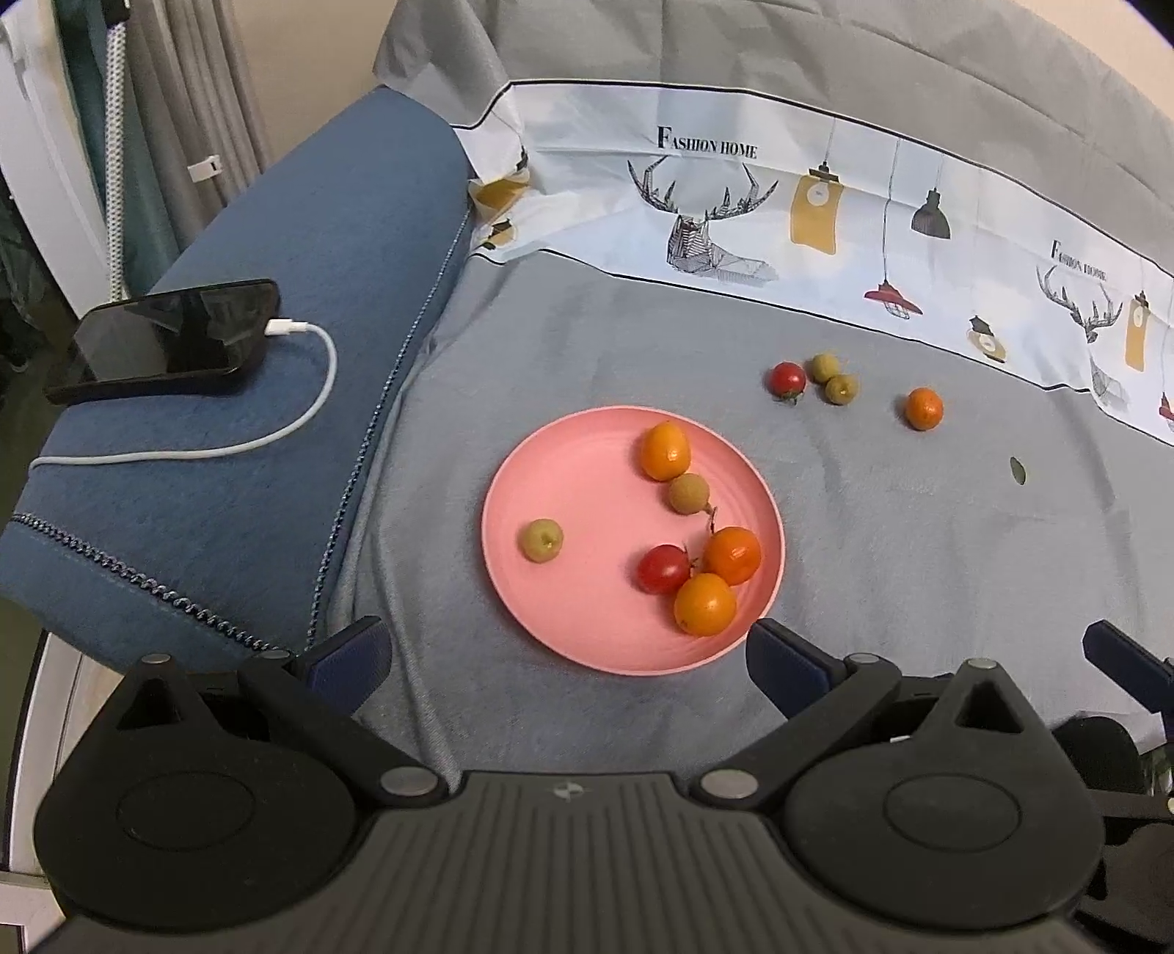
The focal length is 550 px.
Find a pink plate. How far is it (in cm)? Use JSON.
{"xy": [573, 632], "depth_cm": 32.2}
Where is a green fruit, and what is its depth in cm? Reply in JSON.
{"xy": [541, 540], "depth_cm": 33.9}
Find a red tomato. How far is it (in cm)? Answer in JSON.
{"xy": [662, 569], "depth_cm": 32.5}
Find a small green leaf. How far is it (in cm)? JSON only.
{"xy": [1017, 470], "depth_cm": 40.3}
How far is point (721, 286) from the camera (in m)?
0.521
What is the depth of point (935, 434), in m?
0.425
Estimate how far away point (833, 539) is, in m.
0.366
